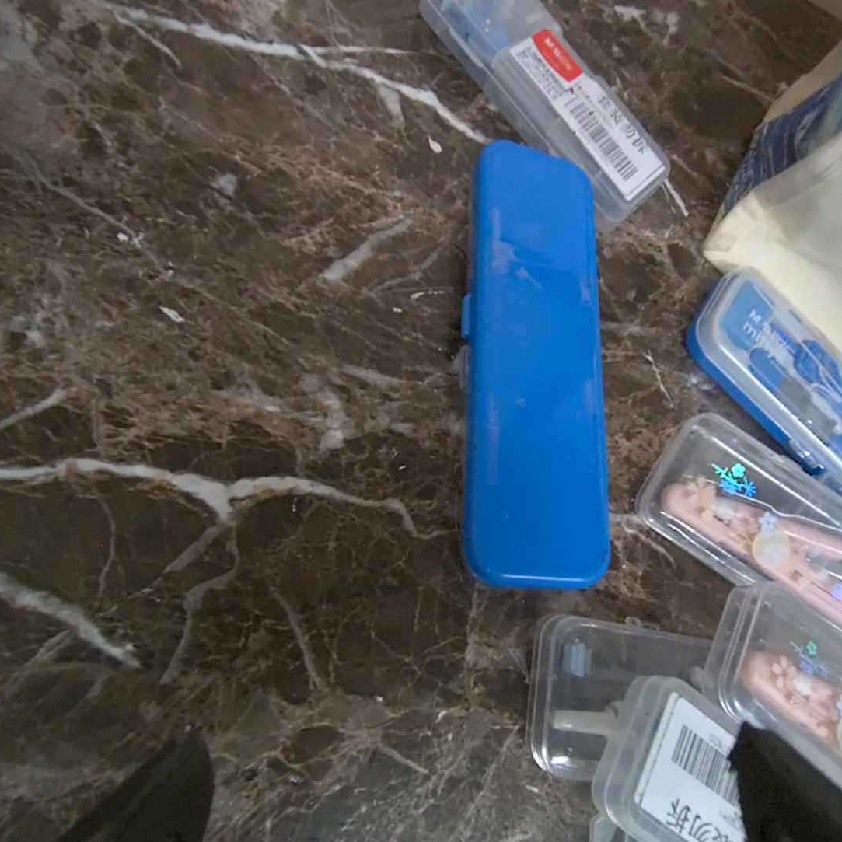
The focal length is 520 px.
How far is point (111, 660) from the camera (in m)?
0.14
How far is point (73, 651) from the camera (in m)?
0.14
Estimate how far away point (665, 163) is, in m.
0.23
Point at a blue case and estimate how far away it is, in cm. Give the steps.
Location: (533, 365)
Opposite edges: (534, 150), (537, 588)
Span in pixels = √((537 − 534)² + (588 − 150)²) = 438 px
Real span ≈ 15.8 cm
Depth = focal length × real span / span in pixels = 520 × 15.8 / 438 = 18.8 cm
